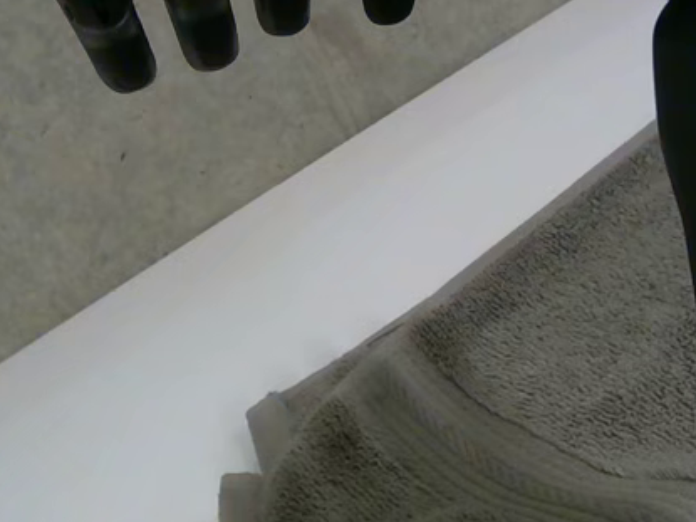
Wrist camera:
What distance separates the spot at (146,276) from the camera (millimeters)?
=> ~634 mm
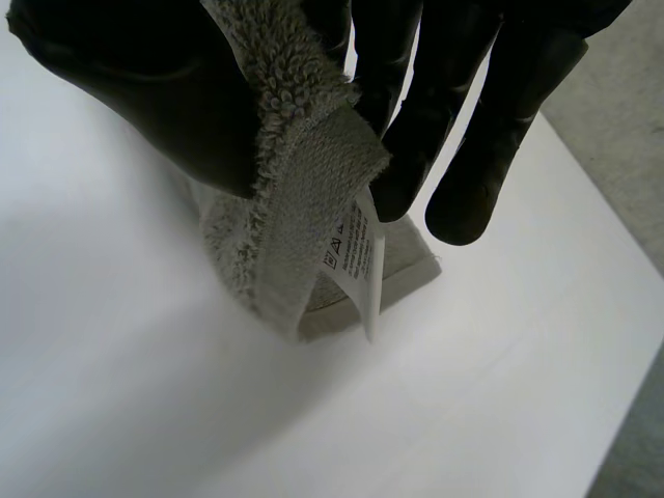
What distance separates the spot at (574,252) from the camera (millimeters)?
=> ~505 mm
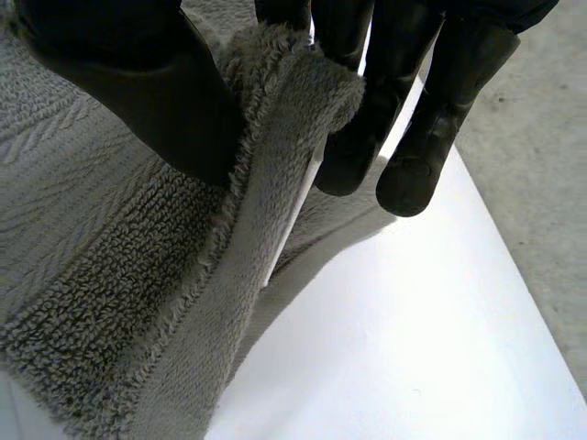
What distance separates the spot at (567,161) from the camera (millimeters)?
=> ~444 mm
